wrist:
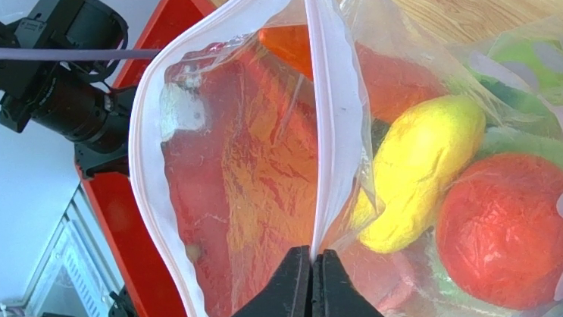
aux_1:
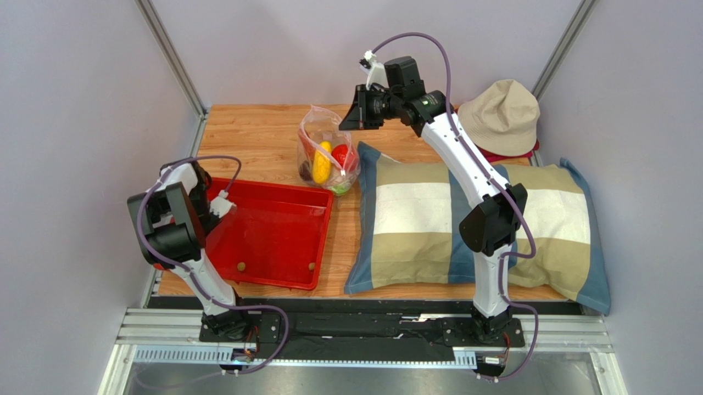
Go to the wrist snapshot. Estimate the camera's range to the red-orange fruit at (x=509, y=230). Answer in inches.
8.3 inches

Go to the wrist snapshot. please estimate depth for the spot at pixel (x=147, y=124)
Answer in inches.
6.9 inches

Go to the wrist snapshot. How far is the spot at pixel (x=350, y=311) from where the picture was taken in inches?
3.6 inches

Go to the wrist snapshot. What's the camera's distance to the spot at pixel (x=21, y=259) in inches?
33.0 inches

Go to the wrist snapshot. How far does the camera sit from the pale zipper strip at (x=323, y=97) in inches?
5.5 inches

